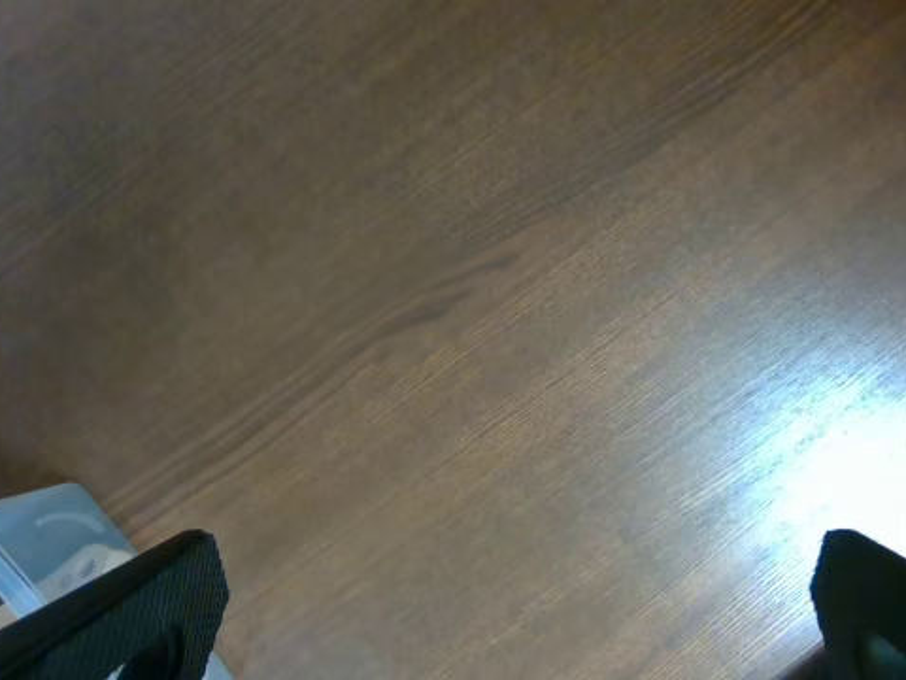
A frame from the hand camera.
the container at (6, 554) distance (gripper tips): 30.1 cm
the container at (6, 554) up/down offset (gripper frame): down 13.4 cm
